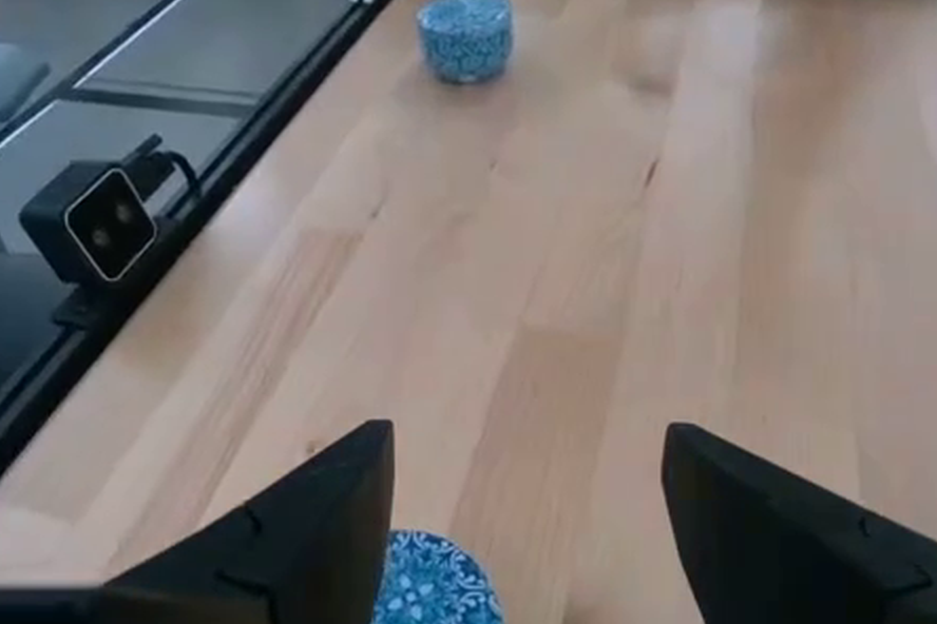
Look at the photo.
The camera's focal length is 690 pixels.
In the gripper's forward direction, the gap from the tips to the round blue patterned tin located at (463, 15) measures 38.5cm.
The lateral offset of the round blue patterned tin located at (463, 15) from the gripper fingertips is 1.7cm left.
